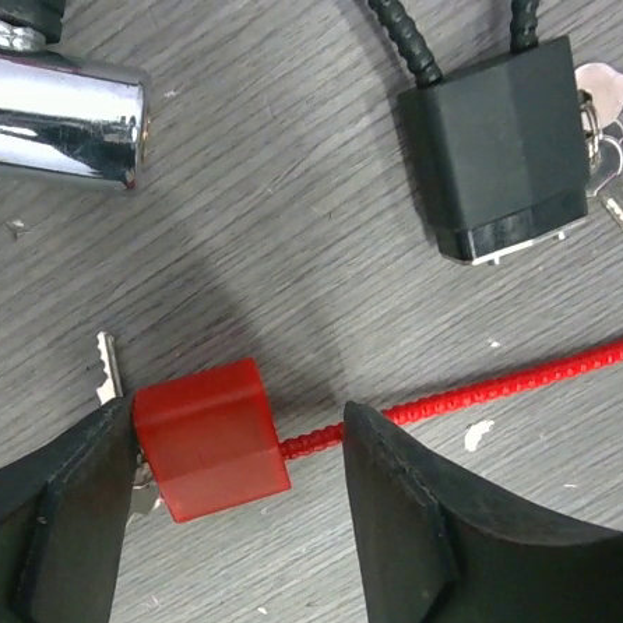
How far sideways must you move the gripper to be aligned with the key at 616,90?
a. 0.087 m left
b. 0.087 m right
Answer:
b
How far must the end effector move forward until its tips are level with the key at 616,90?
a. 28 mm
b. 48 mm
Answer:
b
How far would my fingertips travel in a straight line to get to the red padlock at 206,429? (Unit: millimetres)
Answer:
17 mm
